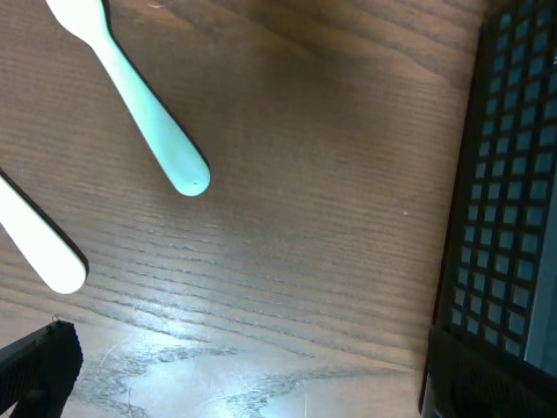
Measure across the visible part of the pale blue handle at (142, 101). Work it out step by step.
Actual size ~ 10.1 cm
Edge pixels: (105, 42), (201, 193)
Size in the image = sqrt((201 - 105)**2 + (193 - 42)**2) = 179 px
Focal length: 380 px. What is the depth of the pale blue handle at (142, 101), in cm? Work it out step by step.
Depth = focal length * actual size / size in the image = 380 * 10.1 / 179 = 21.4 cm
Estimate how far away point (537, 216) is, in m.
0.166
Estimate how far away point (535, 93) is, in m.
0.181
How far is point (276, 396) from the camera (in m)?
0.232
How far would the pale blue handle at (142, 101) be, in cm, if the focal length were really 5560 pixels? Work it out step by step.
Depth = focal length * actual size / size in the image = 5560 * 10.1 / 179 = 313.7 cm
